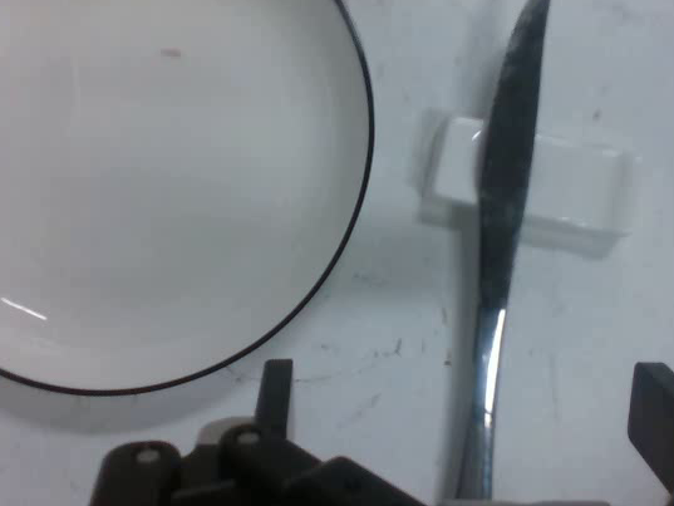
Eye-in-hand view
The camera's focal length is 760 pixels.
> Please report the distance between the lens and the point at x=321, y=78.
27 centimetres
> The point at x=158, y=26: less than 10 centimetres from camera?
no
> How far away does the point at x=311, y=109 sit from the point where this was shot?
27 centimetres
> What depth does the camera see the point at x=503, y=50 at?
28 centimetres
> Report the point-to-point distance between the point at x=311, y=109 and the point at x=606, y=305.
13 centimetres
